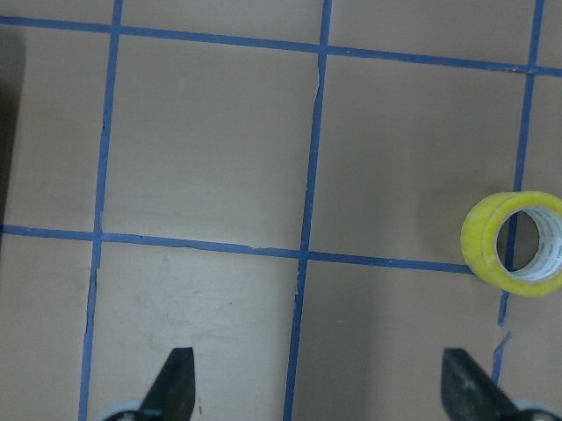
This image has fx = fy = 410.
[INFO] the tape at 539,278 side relative to gripper (left/right): right
[INFO] the tape at 539,278 ahead of fingertips along the gripper's axis: 278 mm
